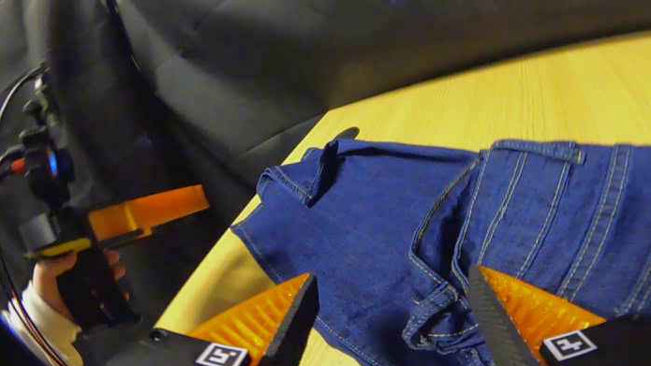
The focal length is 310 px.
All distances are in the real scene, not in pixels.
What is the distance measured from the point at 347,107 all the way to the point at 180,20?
50.7 centimetres

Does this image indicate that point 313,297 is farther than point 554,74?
No

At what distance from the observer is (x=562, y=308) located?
0.078m

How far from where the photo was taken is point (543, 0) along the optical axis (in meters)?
0.251

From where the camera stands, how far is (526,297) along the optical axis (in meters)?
0.095

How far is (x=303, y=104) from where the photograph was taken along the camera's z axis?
0.631 m

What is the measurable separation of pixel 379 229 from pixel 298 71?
442 millimetres

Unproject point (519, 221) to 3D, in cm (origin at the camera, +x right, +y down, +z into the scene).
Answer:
(11.2, 2.9, 15.0)

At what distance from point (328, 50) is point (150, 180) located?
2.122 feet

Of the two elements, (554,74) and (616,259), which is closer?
(616,259)

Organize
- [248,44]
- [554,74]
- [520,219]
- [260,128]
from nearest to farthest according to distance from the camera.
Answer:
1. [520,219]
2. [554,74]
3. [248,44]
4. [260,128]

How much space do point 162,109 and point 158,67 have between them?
18.7 cm

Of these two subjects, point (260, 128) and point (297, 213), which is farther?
point (260, 128)

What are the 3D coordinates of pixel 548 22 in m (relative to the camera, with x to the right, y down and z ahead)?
(0.300, -0.251, 0.274)

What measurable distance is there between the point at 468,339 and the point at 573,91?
0.303m

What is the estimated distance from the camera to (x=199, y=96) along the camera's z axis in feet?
2.537

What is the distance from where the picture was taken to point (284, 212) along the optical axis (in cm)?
37.6

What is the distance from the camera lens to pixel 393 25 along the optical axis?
1.314ft

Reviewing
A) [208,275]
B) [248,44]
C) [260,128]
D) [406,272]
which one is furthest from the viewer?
[260,128]

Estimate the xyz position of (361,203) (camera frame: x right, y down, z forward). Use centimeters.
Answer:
(3.5, 2.4, 29.9)

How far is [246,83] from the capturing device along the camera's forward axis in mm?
655

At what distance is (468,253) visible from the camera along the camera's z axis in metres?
0.170

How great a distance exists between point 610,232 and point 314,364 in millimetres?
216
